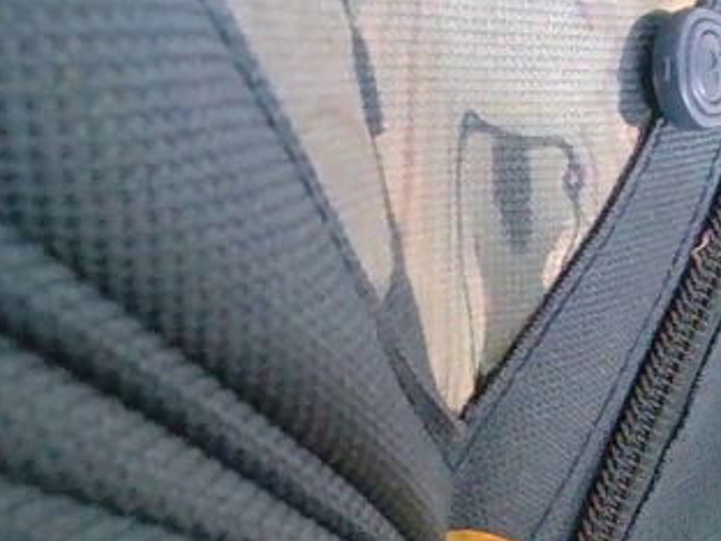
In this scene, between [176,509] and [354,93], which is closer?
[176,509]

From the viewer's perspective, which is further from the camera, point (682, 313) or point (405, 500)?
point (682, 313)

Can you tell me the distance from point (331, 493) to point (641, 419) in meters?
0.086

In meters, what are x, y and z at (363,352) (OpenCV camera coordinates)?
(0.000, 0.006, 0.071)

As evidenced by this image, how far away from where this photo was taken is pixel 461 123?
11.7 centimetres

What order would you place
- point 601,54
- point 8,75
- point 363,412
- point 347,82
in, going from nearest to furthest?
point 8,75, point 363,412, point 347,82, point 601,54

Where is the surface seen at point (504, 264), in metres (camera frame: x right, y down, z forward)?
(0.020, -0.001, 0.124)

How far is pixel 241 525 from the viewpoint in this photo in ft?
0.190

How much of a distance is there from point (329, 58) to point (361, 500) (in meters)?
0.052

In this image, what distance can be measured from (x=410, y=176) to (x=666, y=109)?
0.050m

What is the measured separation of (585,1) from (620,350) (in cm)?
5.2

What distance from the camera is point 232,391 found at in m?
0.061

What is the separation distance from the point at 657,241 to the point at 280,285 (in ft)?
0.307

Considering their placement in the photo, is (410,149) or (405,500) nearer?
(405,500)

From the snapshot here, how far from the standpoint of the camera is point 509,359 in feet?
0.408

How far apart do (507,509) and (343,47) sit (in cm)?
6.6

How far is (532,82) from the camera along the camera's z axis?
12.4 centimetres

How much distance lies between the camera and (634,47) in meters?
0.137

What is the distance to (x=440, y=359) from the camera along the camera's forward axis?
0.386 ft

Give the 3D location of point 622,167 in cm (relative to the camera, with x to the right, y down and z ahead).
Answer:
(4.0, -1.6, 13.7)

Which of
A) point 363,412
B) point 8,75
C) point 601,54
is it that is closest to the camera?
point 8,75

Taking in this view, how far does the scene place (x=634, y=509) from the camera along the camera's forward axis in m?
0.138

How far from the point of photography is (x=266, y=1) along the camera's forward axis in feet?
0.306
